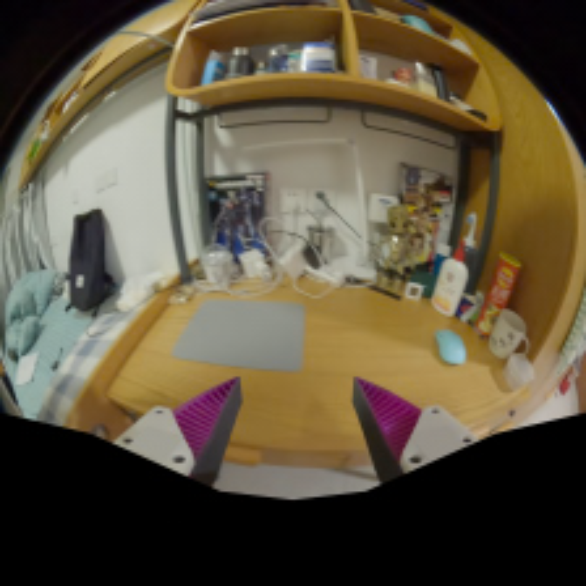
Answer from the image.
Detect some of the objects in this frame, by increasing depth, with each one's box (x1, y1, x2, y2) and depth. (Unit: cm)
blue computer mouse: [434, 330, 466, 364], 38.2 cm
gray mouse pad: [173, 301, 306, 371], 46.9 cm
white glue bottle: [432, 243, 468, 317], 47.6 cm
gold robot figurine: [377, 204, 421, 298], 61.7 cm

